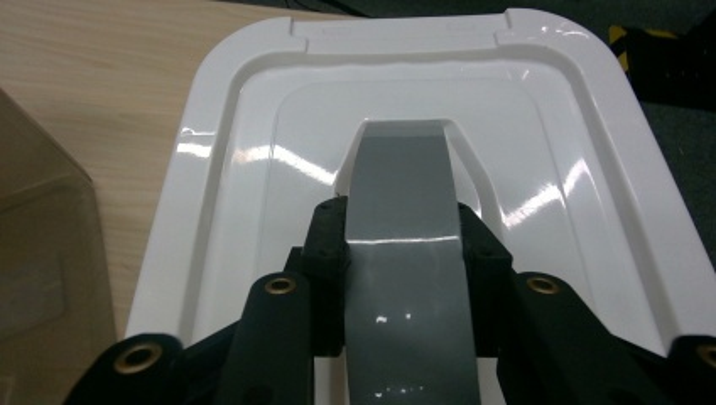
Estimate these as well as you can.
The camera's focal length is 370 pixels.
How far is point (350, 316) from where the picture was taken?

Close to 3 inches.

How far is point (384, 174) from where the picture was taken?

Close to 4 inches.

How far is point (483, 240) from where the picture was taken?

Close to 3 inches.

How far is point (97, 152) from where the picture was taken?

Close to 12 inches.

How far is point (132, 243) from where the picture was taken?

Close to 11 inches.

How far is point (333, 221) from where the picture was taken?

Close to 4 inches.

